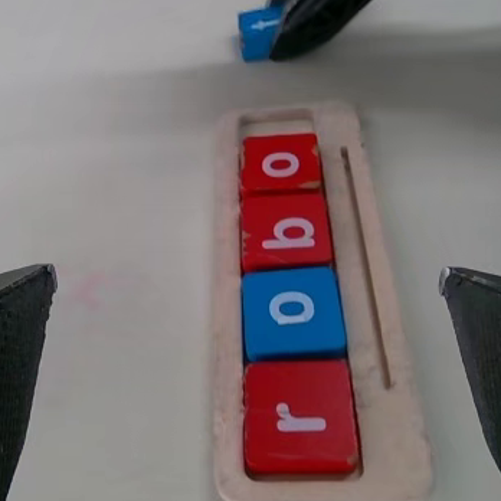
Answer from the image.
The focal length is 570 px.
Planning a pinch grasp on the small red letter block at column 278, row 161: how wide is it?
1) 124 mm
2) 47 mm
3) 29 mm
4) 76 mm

3)

